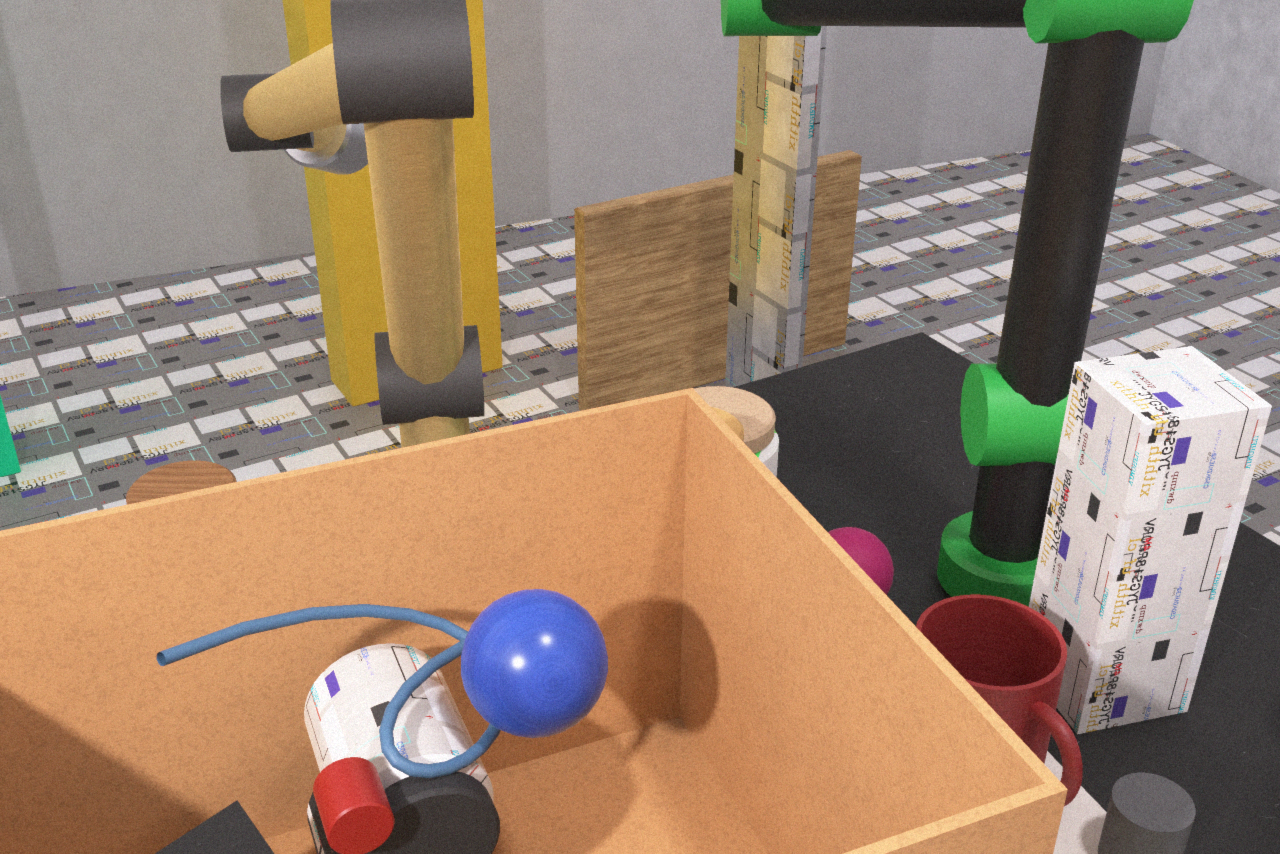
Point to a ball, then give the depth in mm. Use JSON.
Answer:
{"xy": [534, 663], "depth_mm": 566}

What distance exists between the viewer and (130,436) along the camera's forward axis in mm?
2631

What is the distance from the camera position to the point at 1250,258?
132.86 inches

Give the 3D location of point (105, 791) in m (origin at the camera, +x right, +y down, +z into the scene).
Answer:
(-0.261, 0.178, 0.666)

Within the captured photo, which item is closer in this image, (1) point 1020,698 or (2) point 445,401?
(1) point 1020,698

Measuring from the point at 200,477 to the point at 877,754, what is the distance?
0.48 meters

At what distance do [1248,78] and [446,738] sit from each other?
380.7 centimetres

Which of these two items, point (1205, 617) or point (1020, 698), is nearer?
point (1020, 698)

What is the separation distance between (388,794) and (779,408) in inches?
24.36

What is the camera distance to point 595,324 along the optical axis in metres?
2.60

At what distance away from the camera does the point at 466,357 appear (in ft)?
2.91

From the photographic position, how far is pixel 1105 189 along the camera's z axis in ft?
2.47

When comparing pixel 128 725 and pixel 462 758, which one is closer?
pixel 462 758

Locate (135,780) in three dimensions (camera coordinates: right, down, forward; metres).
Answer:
(-0.247, 0.173, 0.670)

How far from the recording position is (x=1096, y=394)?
72.8 centimetres

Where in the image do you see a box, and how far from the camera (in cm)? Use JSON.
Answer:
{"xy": [1143, 528], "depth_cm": 72.4}

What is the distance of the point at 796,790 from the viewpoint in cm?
66.2

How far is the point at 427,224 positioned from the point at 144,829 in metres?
0.35

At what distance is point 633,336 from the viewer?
2.66 meters
